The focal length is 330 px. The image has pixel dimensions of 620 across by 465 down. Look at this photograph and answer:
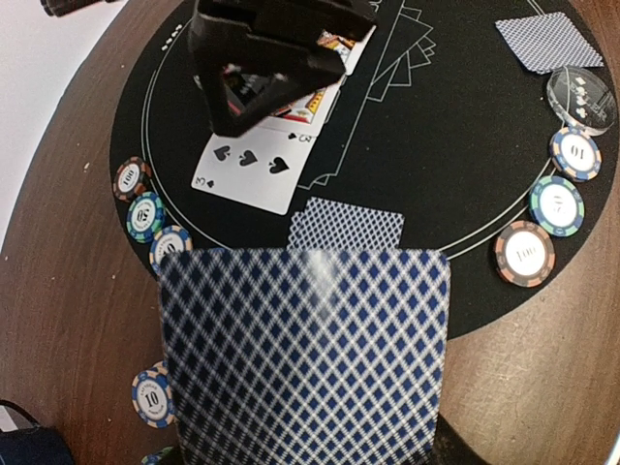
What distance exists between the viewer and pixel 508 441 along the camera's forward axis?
0.496 ft

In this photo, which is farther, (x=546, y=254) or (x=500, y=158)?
(x=500, y=158)

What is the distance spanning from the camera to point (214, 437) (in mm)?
59

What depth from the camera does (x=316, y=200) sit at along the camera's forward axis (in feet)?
0.685

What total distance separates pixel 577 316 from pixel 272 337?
19.7 cm

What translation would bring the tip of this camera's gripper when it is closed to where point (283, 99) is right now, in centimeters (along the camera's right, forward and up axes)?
(-1.9, 5.6, 12.3)

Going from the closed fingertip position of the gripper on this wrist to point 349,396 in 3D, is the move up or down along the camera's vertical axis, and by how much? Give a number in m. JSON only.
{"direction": "up", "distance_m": 0.020}

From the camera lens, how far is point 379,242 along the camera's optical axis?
193mm

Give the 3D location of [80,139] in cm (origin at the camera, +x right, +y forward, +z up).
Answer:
(-28.3, 30.4, 12.3)

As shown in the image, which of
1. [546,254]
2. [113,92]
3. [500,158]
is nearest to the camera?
[546,254]

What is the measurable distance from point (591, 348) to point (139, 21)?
59.6cm

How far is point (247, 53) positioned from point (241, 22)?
1.4 centimetres

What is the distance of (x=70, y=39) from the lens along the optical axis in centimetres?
33.4

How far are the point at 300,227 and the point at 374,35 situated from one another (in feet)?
0.564

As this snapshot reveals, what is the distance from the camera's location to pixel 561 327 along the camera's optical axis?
15.8 cm

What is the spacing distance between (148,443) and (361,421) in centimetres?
24.1

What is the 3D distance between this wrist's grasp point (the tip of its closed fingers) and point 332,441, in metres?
0.032

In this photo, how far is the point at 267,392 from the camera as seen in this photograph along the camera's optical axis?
62 mm

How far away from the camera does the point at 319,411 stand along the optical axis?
6.3cm

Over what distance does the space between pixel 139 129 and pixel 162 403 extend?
0.246 meters

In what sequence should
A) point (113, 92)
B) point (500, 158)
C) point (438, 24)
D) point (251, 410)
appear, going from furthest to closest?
point (113, 92) → point (438, 24) → point (500, 158) → point (251, 410)

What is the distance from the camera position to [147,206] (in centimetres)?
23.8

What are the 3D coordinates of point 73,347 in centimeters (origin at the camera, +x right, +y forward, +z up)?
(-23.9, 24.5, -10.2)

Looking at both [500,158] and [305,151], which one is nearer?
[500,158]

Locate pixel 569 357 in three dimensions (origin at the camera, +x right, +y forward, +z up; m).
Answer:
(0.155, 0.152, -0.071)

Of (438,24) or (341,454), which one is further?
(438,24)

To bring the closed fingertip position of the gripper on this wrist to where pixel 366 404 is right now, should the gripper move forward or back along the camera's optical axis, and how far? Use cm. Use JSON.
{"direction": "back", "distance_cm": 3.0}
